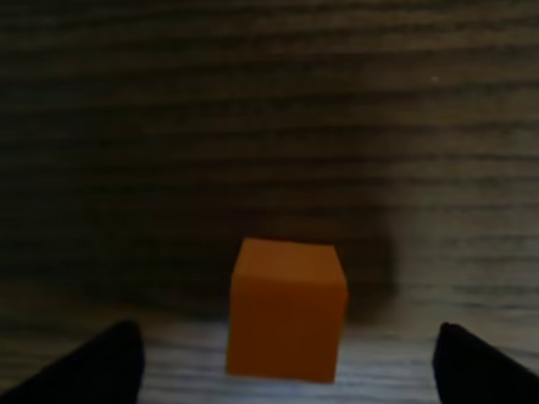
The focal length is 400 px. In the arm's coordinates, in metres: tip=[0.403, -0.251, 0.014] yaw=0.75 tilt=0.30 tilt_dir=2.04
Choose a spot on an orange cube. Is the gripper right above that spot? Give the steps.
Orange cube: pixel (287, 309)
Spot straight below the gripper: (285, 346)
Offset right in the image ≈ -0.001 m
Offset up in the image ≈ 0.014 m
Image right, in the arm's axes = (cos(yaw), sin(yaw)) = (cos(0.75), sin(0.75)) = (0.732, 0.682)
Image up, in the arm's axes = (-sin(yaw), cos(yaw)) = (-0.682, 0.732)
Move = offset right * image right + offset up * image up = -0.001 * (0.732, 0.682) + 0.014 * (-0.682, 0.732) = (-0.010, 0.010) m
Target = tip + move = (0.403, -0.251) + (-0.010, 0.010) = (0.393, -0.241) m
Distance to move = sqrt((-0.010)^2 + 0.010^2) = 0.014 m
Lined up (within 0.02 m)? 0.014 < 0.02, so yes
